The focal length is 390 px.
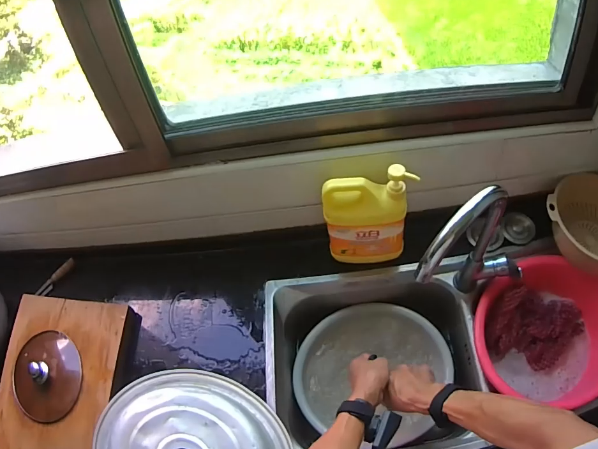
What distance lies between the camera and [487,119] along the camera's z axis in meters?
0.67

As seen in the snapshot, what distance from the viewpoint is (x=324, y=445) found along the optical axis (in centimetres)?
45.3

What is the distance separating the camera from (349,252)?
2.547ft

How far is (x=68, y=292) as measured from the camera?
0.86 metres

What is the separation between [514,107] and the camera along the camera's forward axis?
637mm

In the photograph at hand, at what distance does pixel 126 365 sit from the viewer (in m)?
0.74

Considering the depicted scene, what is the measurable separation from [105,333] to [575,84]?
1.09 metres

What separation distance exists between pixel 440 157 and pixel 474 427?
507 millimetres

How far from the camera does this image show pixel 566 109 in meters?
0.63

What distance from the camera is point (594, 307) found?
0.68 meters

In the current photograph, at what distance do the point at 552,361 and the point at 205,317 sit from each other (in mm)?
749

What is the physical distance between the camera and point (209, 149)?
0.70 metres

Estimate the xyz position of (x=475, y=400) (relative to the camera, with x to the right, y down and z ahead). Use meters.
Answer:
(0.224, 0.241, 0.444)

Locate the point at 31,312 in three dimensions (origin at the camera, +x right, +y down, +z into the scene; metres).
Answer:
(-0.673, 0.243, 0.798)

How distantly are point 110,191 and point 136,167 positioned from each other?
96mm

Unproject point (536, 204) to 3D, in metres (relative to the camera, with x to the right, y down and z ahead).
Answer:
(0.534, -0.030, 0.766)
